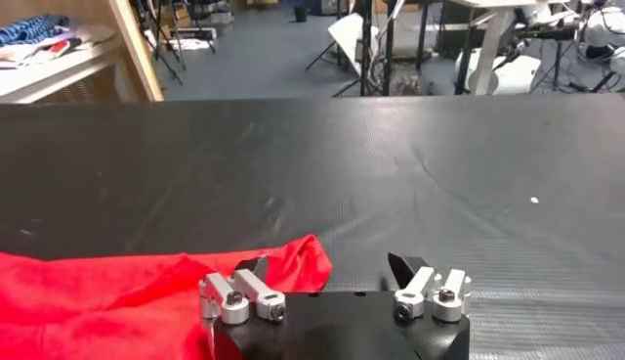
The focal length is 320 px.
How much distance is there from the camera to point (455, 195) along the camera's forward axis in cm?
30.3

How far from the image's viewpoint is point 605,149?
13.76 inches

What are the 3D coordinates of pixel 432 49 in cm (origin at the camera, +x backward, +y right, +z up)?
(-338.2, 124.3, 143.5)

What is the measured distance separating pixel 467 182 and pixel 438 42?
11.823 feet

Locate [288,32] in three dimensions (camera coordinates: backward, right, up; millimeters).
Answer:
(-4564, -371, 2169)

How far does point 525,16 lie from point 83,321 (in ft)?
9.477

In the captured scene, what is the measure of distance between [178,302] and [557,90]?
3032 mm

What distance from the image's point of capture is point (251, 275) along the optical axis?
0.181 metres

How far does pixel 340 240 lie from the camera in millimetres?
267

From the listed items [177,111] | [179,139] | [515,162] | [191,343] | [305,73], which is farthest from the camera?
[305,73]

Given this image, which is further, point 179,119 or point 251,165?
point 179,119

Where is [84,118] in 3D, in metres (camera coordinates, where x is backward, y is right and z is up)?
(-0.496, -0.358, 0.104)

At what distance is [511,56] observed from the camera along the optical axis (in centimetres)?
160.5

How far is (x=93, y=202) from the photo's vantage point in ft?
1.068

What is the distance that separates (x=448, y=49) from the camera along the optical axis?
11.045 ft

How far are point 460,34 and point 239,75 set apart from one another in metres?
2.281

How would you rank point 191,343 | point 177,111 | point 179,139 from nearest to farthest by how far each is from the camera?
point 191,343, point 179,139, point 177,111

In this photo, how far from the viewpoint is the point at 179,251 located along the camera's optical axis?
26.6 centimetres

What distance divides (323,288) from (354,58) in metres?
2.936

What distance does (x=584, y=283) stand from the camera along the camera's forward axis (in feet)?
0.723

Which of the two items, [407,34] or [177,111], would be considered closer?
[177,111]

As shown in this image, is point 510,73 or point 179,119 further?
point 510,73

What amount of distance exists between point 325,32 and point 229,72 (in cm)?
182.7
